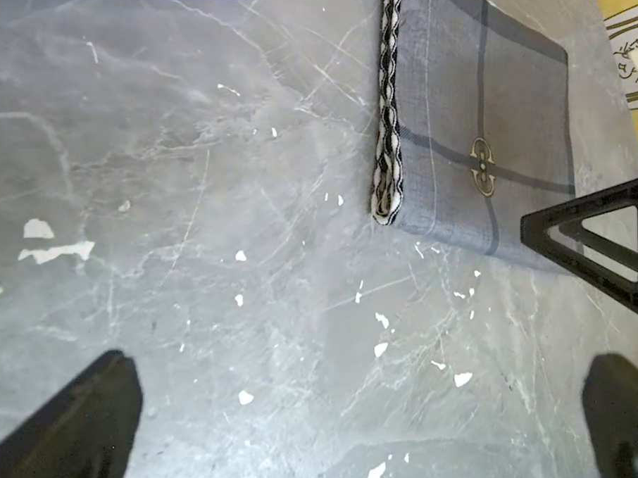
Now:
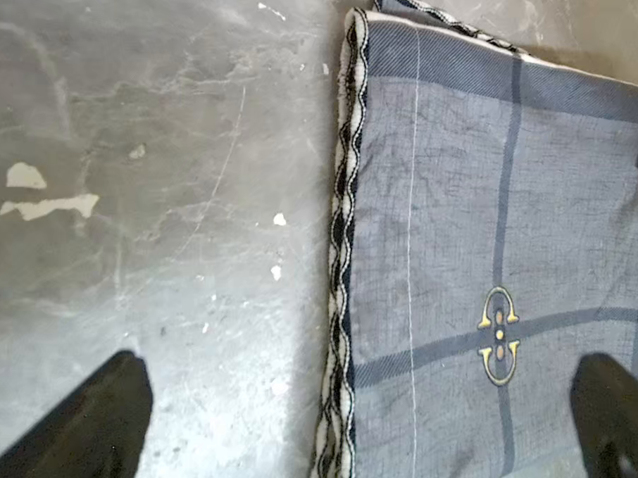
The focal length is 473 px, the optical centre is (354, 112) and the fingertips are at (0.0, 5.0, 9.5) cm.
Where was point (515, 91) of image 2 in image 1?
[429, 147]
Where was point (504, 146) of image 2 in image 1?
[425, 187]
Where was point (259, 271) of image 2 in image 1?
[225, 299]
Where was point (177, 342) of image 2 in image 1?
[159, 360]
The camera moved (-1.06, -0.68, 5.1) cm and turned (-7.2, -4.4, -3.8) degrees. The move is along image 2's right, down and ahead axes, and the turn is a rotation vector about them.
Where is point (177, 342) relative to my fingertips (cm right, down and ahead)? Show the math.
Same point in image 1: (159, 360)
Lens distortion: small
Without the rotation = (159, 360) rotated by (7.2, 4.4, 3.8) degrees = (196, 272)
Disparity in y = 272 - 342 = -70 px
Pixels from centre = 272 - 112 = 160 px
Depth = (focal length * move down - pixels from centre * move ahead) / disparity = (473 * (-0.68) - 160 * 5.1) / (-70) = (-321.64 - 816) / (-70) = -1137.64 / (-70) = 16.3 cm
Right of the camera: about -6.1 cm
Down from the camera: about 7.5 cm
From the fingertips = (right, down, depth) - fingertips = (-6.1, 7.5, 16.3) - (0.0, 5.0, 9.5) = (-6.1, 2.5, 6.8) cm
Would closing now pinch that exact spot? no
